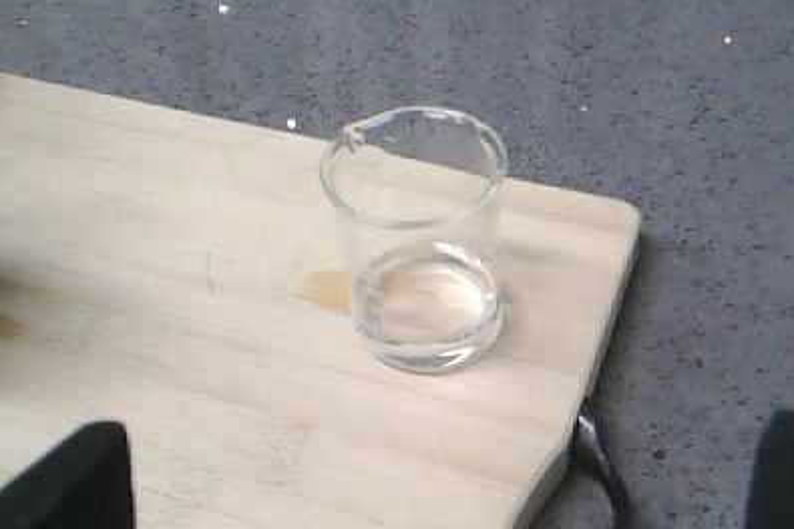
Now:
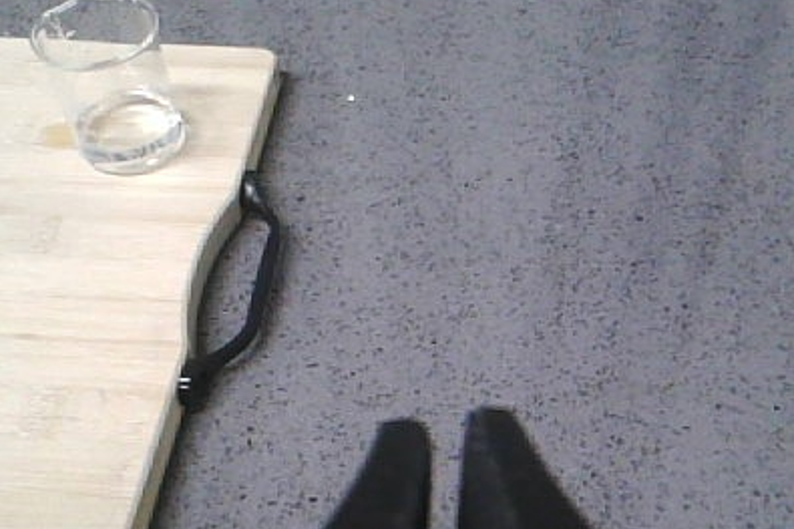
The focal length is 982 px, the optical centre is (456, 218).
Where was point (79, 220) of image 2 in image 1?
[335, 436]
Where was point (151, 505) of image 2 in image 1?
out of view
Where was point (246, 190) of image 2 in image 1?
[583, 433]
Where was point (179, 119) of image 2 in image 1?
[498, 297]
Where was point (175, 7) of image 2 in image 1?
[502, 117]
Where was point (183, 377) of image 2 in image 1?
out of view
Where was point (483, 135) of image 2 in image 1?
out of view
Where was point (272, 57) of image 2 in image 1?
[634, 215]
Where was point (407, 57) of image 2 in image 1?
out of view
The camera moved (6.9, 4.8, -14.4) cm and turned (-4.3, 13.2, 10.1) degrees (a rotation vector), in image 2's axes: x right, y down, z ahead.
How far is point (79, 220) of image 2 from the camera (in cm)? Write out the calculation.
In image 1: (335, 436)
Lens distortion: small
Corrected for the turn = (335, 436) rotated by (4.3, -13.2, -10.1) degrees = (135, 408)
Parallax in y = 408 - 220 = 188 px
Pixels from centre = 408 - 218 = 190 px
Depth = (focal length · move down - pixels from centre · move ahead) / parallax = (982 · 4.8 - 190 · (-14.4)) / 188 = (4713.6 - (-2736)) / 188 = 7449.6 / 188 = 39.6 cm
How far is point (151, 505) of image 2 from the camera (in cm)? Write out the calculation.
In image 1: out of view, so can't triangulate
Estimated depth ≈ 32.1 cm
